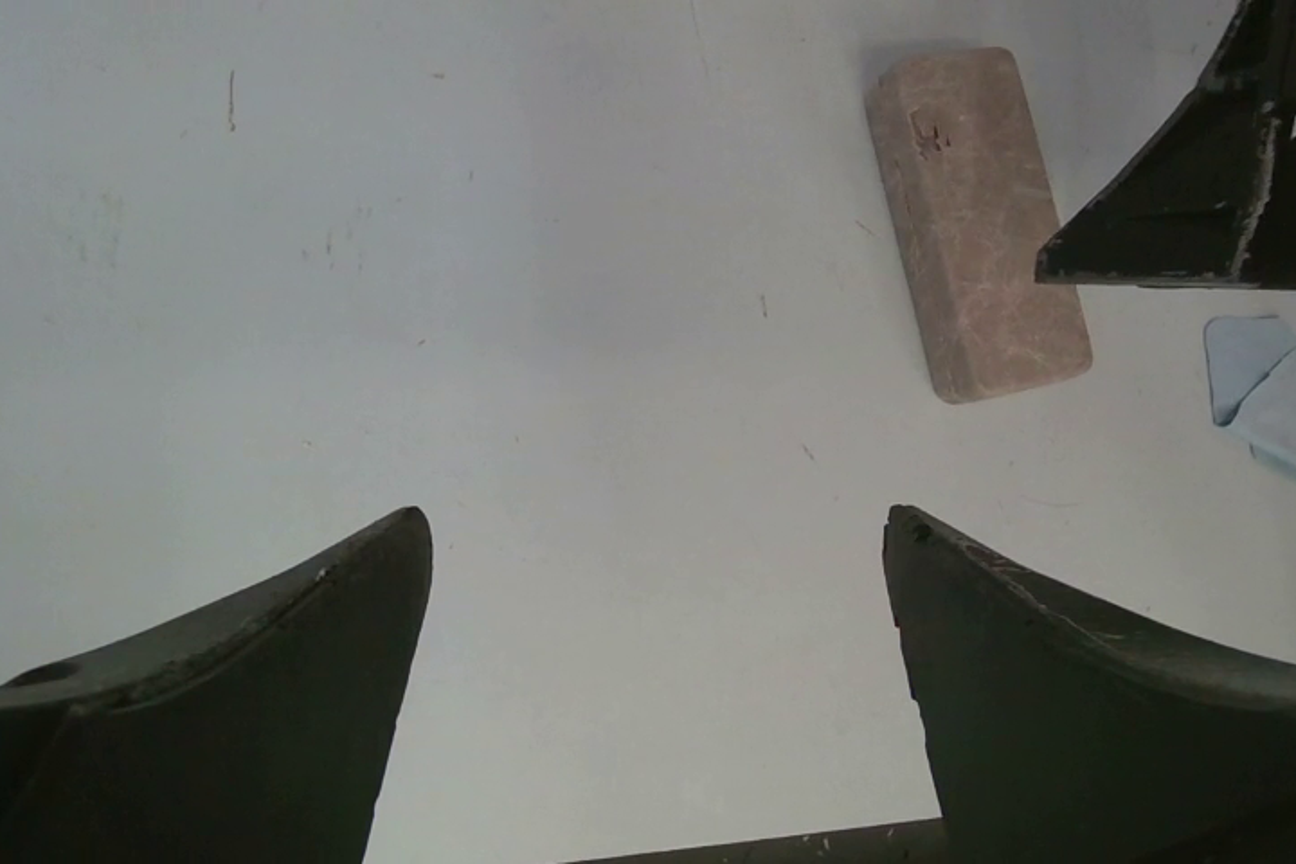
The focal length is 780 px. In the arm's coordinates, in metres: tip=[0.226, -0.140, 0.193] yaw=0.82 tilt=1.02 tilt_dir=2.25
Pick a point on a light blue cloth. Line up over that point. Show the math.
Light blue cloth: pixel (1278, 405)
Spot straight below the gripper: (559, 529)
Offset right in the image ≈ 0.388 m
Offset up in the image ≈ 0.065 m
Image right, in the arm's axes = (cos(yaw), sin(yaw)) = (cos(0.82), sin(0.82)) = (0.682, 0.731)
Image up, in the arm's axes = (-sin(yaw), cos(yaw)) = (-0.731, 0.682)
Move = offset right × image right + offset up × image up = 0.388 × (0.682, 0.731) + 0.065 × (-0.731, 0.682) = (0.217, 0.328) m
Goal = tip + move = (0.226, -0.140) + (0.217, 0.328) = (0.443, 0.188) m
Length of the move = √(0.217² + 0.328²) = 0.393 m
Lined up to begin with (within 0.02 m)? 0.393 ≥ 0.02, so no
